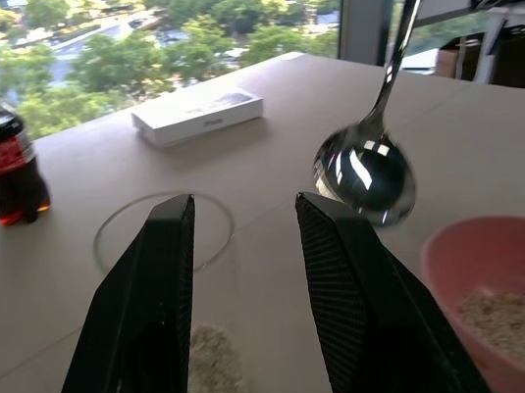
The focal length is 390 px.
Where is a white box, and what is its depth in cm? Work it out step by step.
Position in the image: (197, 114)
Edges: (137, 130), (253, 93)
Apparent span = √((253 - 137)² + (130 - 93)²) = 122 px
Actual span ≈ 18.2 cm
Depth = focal length · actual span / apparent span = 390 · 18.2 / 122 = 58.2 cm
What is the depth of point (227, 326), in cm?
25.0
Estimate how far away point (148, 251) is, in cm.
7.0
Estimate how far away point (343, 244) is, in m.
0.070
